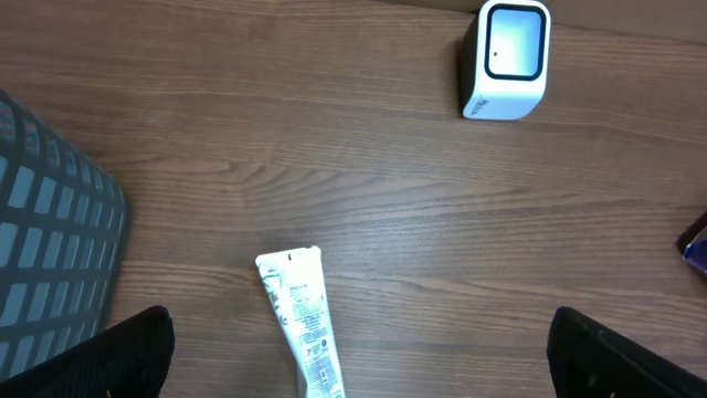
Is the grey plastic basket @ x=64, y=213 rightward of where the gripper currently is?

No.

Left/right offset of the tube with respect to the end effector, in cm? Tell me briefly.

Around 6.9 centimetres left.

Tool tip moves 30 centimetres along its heading. Still short of the tube afterwards?

No.

How much more forward travel do the fingers need to be level with the grey plastic basket, in cm? Tell me briefly.

About 16.4 centimetres.

